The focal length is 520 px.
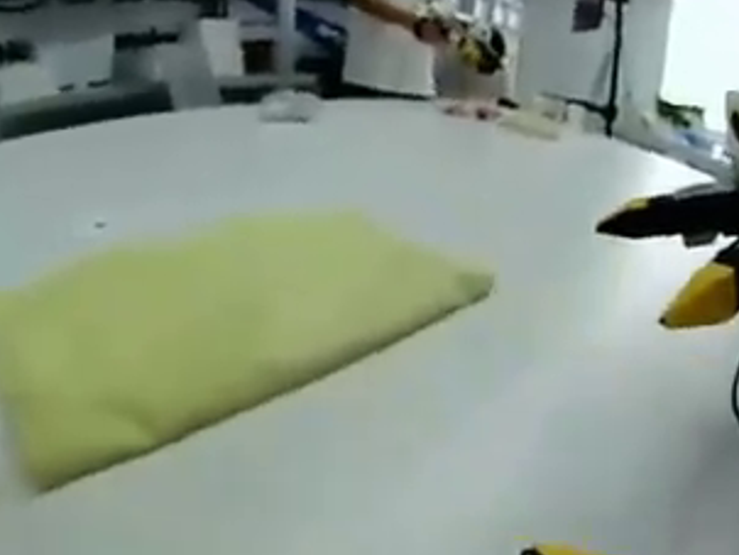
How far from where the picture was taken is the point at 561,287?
46.3 cm

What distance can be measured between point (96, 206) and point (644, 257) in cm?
65.0

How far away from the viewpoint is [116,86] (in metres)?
1.952

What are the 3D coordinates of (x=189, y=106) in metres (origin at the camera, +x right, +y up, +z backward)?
(-0.713, 0.729, -1.996)

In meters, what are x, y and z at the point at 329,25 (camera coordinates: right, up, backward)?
(-0.188, 1.747, -3.323)

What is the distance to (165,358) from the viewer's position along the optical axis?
0.280 metres

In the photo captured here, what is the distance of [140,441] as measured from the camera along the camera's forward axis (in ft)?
0.724

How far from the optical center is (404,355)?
0.328 meters

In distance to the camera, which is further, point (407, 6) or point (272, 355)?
point (407, 6)

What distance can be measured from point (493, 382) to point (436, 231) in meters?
0.253

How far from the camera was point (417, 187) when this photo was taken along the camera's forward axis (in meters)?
0.688

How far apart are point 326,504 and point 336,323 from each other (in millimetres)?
147

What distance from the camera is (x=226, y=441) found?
23.7 cm

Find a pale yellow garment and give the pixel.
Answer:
(216, 326)

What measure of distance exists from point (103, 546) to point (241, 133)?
0.833 meters

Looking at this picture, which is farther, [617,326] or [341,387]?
[617,326]

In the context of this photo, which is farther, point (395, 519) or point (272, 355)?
point (272, 355)

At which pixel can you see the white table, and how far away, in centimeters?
[248, 548], 18.4 centimeters

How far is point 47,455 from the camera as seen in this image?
19.7 centimetres
